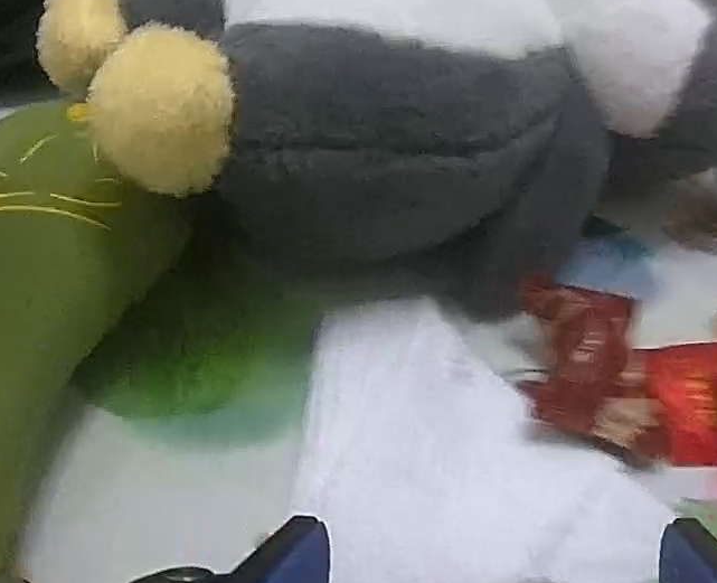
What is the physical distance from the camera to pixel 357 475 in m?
0.247

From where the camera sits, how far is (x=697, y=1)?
35.4 cm

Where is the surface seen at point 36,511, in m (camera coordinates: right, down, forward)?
(-0.096, 0.062, 0.227)

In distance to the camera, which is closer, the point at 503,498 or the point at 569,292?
the point at 503,498

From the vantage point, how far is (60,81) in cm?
30.9

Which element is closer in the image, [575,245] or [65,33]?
[65,33]

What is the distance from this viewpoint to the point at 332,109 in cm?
24.6

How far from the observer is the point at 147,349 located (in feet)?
0.923

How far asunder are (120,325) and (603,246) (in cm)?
21.1

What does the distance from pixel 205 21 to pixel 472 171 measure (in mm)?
117

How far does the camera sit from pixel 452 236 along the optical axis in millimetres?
302

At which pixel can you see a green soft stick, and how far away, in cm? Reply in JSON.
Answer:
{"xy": [18, 276], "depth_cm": 24.0}

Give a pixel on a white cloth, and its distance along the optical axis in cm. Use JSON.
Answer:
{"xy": [452, 500], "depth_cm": 24.3}

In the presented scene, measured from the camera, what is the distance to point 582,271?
1.143 feet

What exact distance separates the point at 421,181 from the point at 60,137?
12.6 cm

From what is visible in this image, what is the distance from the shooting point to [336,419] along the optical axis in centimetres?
25.8

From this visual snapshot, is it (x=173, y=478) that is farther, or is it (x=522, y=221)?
(x=522, y=221)

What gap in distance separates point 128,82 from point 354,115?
6.8 centimetres

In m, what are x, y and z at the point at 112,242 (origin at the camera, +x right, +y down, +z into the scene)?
(-0.078, -0.016, 0.258)
